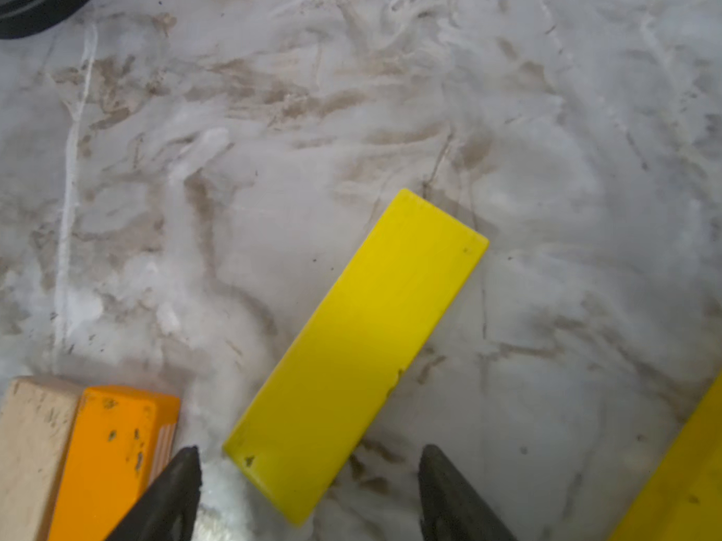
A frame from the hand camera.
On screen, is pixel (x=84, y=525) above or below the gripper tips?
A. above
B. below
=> B
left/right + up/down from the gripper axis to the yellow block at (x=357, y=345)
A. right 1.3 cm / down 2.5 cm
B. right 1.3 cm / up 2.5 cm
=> B
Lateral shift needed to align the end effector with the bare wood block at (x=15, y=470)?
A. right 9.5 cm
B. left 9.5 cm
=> B
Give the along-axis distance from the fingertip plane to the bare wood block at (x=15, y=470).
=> 1.0 cm
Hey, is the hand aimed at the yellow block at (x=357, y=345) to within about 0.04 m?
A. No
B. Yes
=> B
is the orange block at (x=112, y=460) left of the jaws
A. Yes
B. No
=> A
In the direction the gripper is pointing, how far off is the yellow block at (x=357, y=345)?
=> 1.7 cm
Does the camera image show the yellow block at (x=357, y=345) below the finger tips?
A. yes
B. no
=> B
